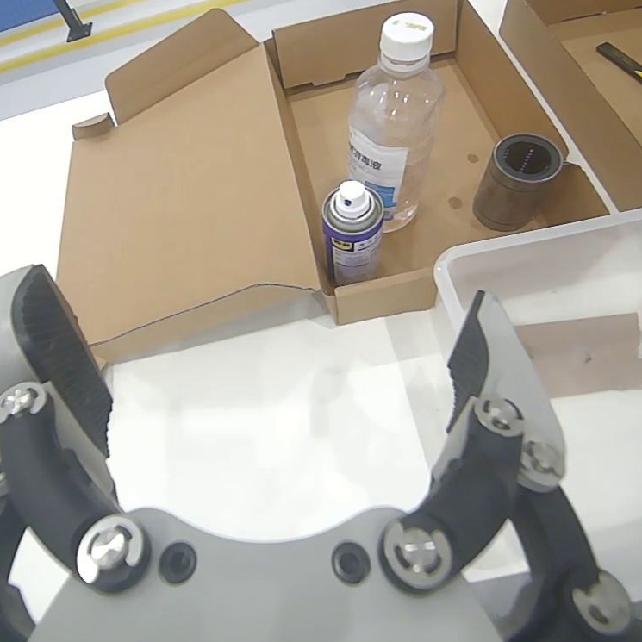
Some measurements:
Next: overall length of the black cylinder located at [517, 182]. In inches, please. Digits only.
3.3
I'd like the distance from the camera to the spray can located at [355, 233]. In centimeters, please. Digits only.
28.9
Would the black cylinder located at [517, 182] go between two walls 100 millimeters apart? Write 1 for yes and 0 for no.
1
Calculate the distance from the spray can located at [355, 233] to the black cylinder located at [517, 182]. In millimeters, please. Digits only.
138
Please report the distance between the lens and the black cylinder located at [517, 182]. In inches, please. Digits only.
12.2
